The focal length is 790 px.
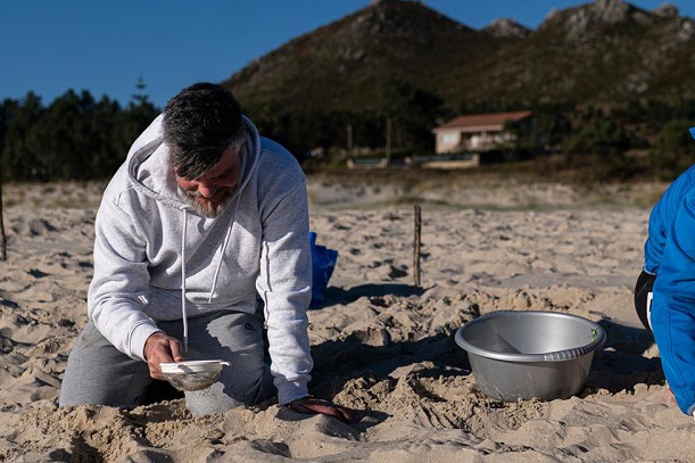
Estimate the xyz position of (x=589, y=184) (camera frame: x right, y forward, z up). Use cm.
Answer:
(531, 1685, 102)

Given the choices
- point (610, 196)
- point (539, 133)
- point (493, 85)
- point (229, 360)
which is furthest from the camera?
point (493, 85)

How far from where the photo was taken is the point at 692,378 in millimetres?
2160

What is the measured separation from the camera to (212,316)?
3.00 metres

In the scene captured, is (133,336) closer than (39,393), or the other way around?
(133,336)

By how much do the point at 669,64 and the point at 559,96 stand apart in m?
10.2

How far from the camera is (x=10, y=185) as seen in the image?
1743 centimetres

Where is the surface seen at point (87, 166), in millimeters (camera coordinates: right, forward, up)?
(-7271, 23468, 1852)

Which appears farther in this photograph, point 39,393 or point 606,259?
point 606,259

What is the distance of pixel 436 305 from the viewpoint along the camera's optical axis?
4.45 metres

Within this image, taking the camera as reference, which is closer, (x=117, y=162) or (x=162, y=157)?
(x=162, y=157)

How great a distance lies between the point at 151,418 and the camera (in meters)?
2.82

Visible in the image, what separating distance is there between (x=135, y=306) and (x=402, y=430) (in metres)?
0.99

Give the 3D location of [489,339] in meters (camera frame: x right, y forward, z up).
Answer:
(0.60, 3.31, -0.46)

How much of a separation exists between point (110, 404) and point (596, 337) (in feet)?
5.78

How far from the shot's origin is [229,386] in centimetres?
281

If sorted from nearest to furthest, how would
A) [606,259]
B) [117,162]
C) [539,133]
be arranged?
[606,259] < [117,162] < [539,133]

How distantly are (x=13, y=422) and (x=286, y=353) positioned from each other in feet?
3.19

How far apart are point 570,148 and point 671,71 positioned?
136 ft

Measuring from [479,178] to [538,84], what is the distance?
45870 mm

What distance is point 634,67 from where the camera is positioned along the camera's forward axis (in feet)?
200

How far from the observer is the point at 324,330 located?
4015 millimetres

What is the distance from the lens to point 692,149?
19506 mm
